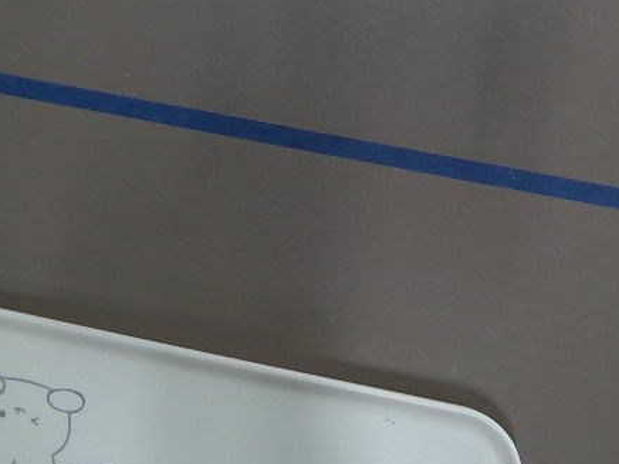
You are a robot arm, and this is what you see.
The estimated depth of pixel (x=222, y=230) from the camera is 32.9 cm.
The estimated depth of pixel (x=445, y=308) from the camera is 32.5 cm.
The estimated depth of pixel (x=486, y=301) from the camera is 32.3 cm.
